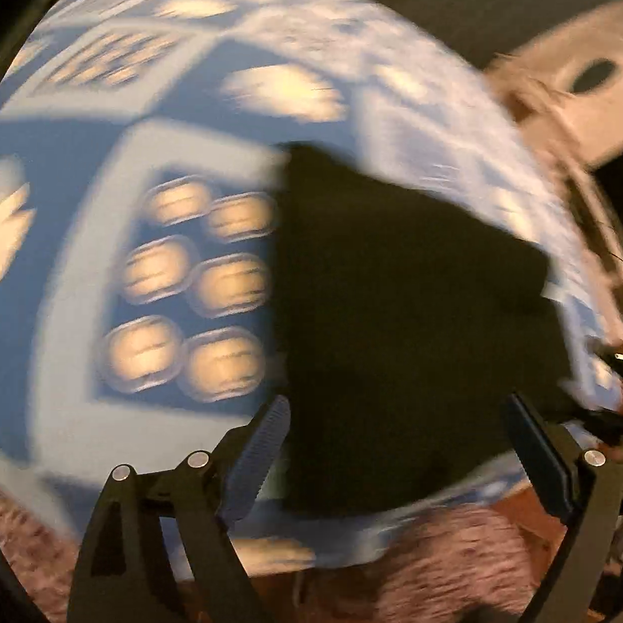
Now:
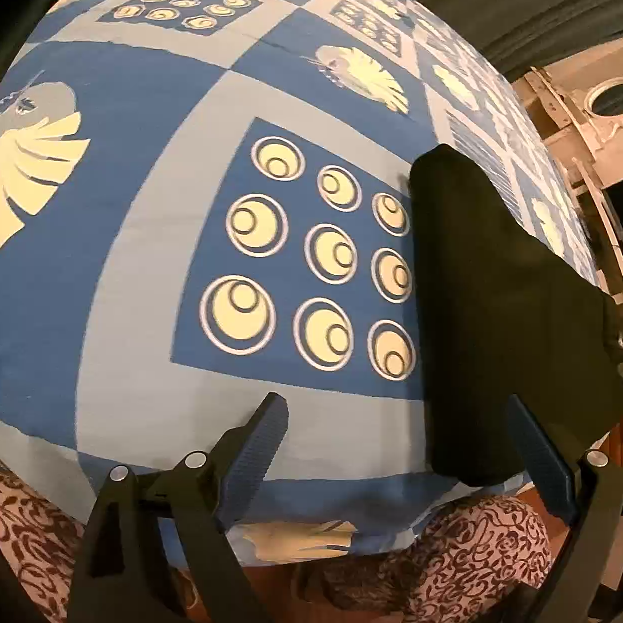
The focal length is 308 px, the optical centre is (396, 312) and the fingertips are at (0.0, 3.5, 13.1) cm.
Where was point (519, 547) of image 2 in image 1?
[480, 563]
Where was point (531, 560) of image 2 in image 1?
[497, 577]
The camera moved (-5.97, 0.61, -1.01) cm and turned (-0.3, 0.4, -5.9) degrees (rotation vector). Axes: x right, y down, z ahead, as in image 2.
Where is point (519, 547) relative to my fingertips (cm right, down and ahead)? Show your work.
Match in image 1: (480, 563)
Lens distortion: too large to triangulate
Depth ≈ 19.8 cm
Right of the camera ≈ 11.0 cm
Down from the camera ≈ 20.9 cm
Offset = (right, down, depth) - fingertips = (11.0, 20.9, 19.8) - (0.0, 3.5, 13.1) = (11.0, 17.4, 6.7) cm
Between the fingers? no
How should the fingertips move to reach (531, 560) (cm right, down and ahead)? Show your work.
Match in image 1: (497, 577)
Lens distortion: too large to triangulate
Depth ≈ 18.9 cm
Right of the camera ≈ 12.2 cm
Down from the camera ≈ 22.4 cm
Offset = (right, down, depth) - fingertips = (12.2, 22.4, 18.9) - (0.0, 3.5, 13.1) = (12.2, 18.9, 5.8) cm
Between the fingers? no
